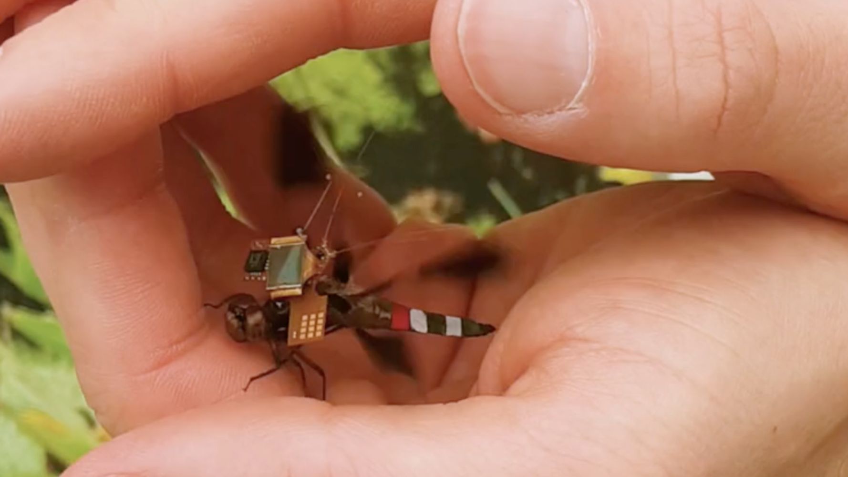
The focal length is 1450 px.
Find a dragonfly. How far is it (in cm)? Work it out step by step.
Location: (328, 284)
Edge pixels: (254, 241), (483, 335)
Apparent size = √((483 − 254)² + (335 − 241)²) = 248 px
Actual size ≈ 3.6 cm
Depth = focal length × actual size / apparent size = 1450 × 3.6 / 248 = 21.0 cm
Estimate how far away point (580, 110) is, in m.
0.173
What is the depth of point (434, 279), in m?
0.228
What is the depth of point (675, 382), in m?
0.180
